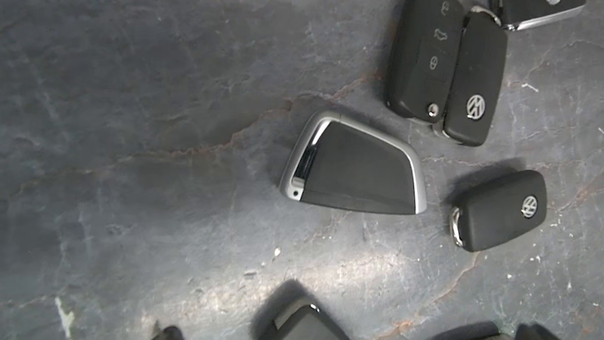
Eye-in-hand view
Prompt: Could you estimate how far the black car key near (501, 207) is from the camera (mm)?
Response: 200mm

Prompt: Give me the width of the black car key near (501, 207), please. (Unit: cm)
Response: 3.7cm

